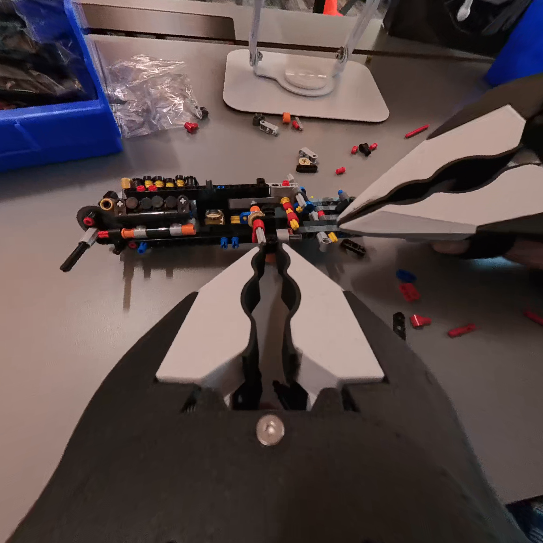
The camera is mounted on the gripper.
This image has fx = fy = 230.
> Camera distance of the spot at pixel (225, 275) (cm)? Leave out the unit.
10.4
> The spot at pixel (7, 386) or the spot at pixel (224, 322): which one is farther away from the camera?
spot at pixel (7, 386)
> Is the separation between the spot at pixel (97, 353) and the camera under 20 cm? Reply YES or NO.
YES
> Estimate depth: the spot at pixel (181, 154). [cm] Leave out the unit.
24.2
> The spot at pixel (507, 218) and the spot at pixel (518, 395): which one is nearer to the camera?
spot at pixel (507, 218)
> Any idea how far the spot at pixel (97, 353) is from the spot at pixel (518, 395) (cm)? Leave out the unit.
29.1
